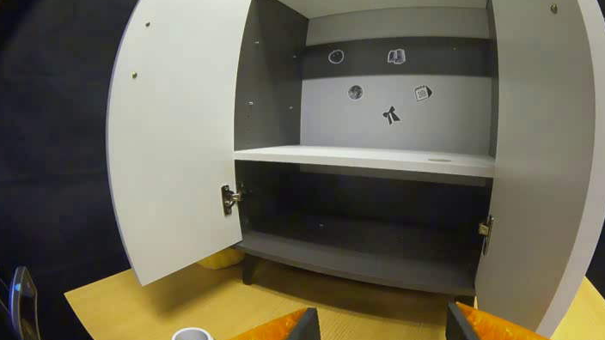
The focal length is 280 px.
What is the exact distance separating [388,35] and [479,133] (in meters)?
0.352

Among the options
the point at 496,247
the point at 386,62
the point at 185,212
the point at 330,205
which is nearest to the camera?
the point at 496,247

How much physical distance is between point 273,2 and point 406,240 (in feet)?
2.398

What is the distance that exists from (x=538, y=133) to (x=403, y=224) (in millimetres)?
546

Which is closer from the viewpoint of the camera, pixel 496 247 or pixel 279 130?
pixel 496 247

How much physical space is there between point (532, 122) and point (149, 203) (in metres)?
0.499

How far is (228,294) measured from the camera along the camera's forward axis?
1.892 ft

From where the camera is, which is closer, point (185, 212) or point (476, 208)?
point (185, 212)

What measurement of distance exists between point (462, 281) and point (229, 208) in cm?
48.0

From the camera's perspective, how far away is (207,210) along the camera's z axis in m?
0.493

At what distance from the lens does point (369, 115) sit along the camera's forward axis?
2.107 feet

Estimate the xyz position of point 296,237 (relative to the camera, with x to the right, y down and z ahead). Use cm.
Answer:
(-1.9, 17.6, 62.3)

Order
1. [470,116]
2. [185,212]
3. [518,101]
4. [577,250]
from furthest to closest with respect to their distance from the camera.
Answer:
[470,116] > [185,212] > [518,101] > [577,250]

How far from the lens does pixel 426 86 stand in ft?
1.827

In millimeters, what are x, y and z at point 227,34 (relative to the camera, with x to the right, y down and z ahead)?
(-165, -294, 464)

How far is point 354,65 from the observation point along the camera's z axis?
0.639 m

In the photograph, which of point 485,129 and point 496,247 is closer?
point 496,247

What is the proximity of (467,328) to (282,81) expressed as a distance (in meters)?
0.663

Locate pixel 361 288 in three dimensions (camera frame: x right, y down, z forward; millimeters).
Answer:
(121, 303, 557)

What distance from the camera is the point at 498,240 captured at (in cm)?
25.5

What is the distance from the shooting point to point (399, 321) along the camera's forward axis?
16.96 inches

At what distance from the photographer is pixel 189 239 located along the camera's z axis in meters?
0.456

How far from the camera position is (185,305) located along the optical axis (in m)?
0.537
